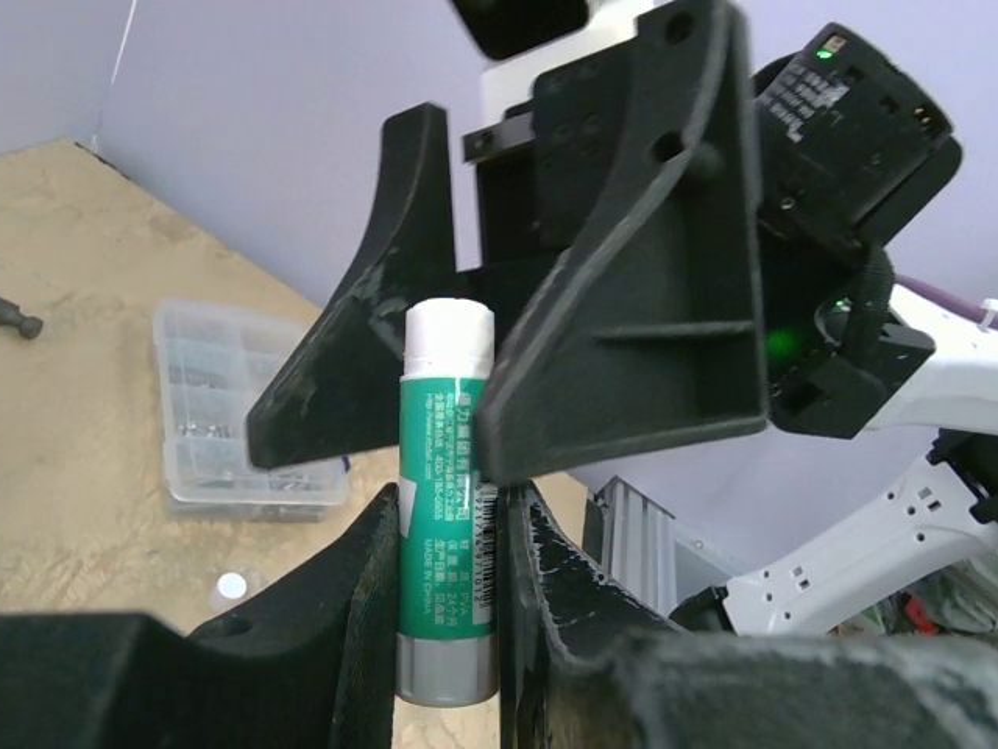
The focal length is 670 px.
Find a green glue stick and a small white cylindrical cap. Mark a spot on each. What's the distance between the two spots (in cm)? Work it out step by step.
Green glue stick: pixel (446, 500), depth: about 11.8 cm
Small white cylindrical cap: pixel (449, 323), depth: about 12.3 cm
Offset across the image: about 3.1 cm
Depth offset = 12.3 - 11.8 = 0.5 cm
Straight-line distance = sqrt(offset across the image^2 + depth offset^2) = sqrt(3.1^2 + 0.5^2) = 3.1 cm
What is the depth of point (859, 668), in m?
0.033
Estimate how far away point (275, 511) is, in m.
0.531
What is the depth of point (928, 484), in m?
0.465
